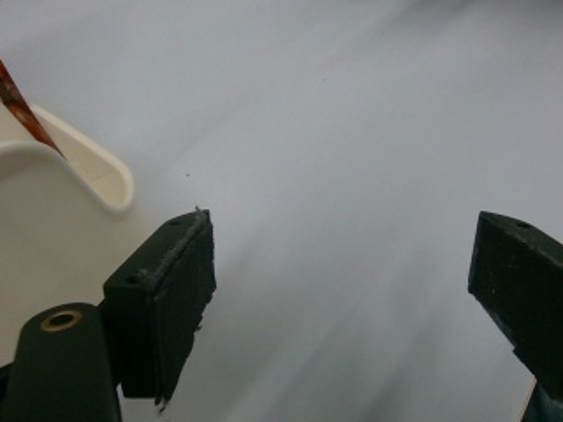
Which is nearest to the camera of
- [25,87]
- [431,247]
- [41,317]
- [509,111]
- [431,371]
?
[41,317]

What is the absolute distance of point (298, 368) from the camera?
0.141m

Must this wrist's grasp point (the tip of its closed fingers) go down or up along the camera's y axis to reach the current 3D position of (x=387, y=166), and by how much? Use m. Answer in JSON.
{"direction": "up", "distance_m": 0.030}

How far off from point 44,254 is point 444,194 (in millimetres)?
158

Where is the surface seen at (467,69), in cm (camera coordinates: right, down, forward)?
(11.5, -8.8, 22.8)

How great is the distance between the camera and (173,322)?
74mm

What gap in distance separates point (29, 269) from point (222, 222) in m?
0.088

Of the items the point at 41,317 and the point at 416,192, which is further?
the point at 416,192

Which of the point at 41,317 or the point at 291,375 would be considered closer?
the point at 41,317

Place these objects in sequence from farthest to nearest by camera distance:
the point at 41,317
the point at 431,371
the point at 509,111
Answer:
the point at 509,111
the point at 431,371
the point at 41,317

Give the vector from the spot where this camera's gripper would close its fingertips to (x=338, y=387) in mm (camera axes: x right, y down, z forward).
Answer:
(2, 56, 22)

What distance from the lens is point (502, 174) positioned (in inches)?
7.01

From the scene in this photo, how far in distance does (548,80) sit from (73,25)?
360 mm

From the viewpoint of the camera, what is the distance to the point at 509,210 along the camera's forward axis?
0.166m

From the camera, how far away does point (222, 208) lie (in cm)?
19.1

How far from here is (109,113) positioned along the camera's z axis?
25.1cm

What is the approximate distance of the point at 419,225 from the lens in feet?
0.553

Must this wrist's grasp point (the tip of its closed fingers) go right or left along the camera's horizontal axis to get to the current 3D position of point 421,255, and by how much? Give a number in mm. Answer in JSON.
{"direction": "right", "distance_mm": 42}

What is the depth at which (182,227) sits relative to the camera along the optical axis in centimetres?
8.7

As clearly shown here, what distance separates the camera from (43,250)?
10.8cm

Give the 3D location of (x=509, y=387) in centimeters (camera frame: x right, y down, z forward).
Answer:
(7.9, 6.1, 12.6)

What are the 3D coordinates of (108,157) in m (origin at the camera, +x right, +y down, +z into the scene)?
(-0.064, -0.020, 0.146)

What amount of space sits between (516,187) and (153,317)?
17.3cm

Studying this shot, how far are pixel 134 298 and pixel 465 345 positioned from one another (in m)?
0.121

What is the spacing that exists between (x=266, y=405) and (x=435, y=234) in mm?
98

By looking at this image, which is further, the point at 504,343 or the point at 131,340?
the point at 504,343

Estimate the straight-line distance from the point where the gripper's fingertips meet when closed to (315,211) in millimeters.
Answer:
69
